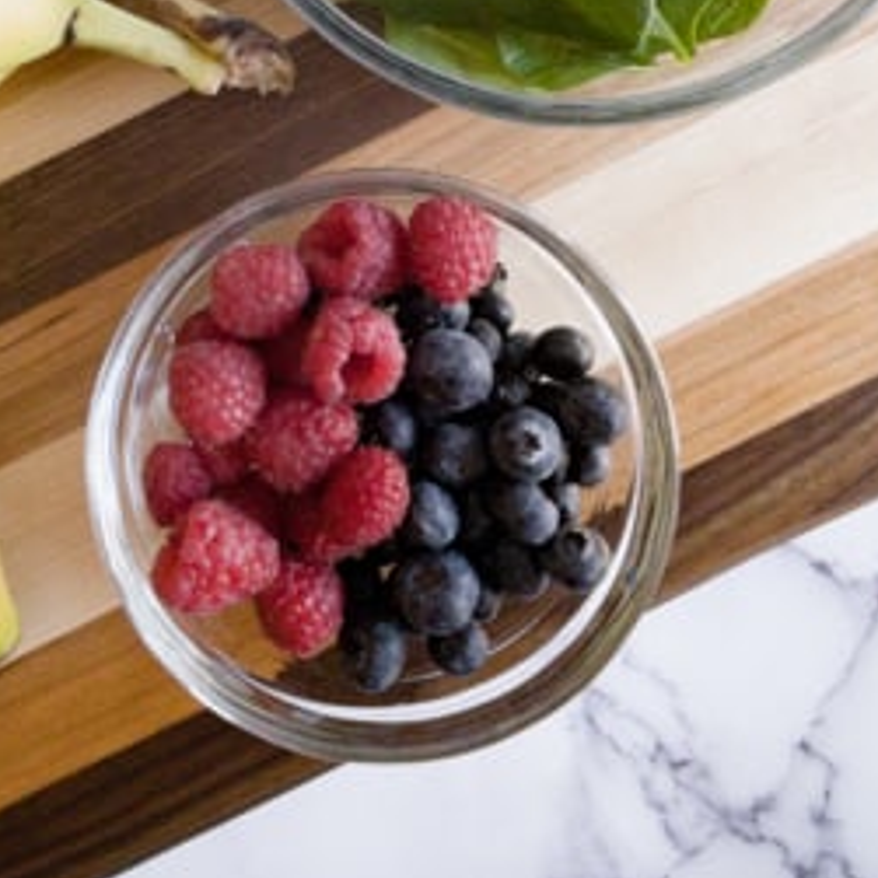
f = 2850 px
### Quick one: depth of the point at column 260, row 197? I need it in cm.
It's 62.6 centimeters away.

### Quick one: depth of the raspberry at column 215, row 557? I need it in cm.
It's 58.2 centimeters away.

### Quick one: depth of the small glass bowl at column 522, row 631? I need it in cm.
It's 62.1 centimeters away.

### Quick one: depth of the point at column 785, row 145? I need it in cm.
It's 63.7 centimeters away.

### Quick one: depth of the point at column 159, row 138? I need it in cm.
It's 64.2 centimeters away.

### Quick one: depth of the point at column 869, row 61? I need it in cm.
It's 63.7 centimeters away.

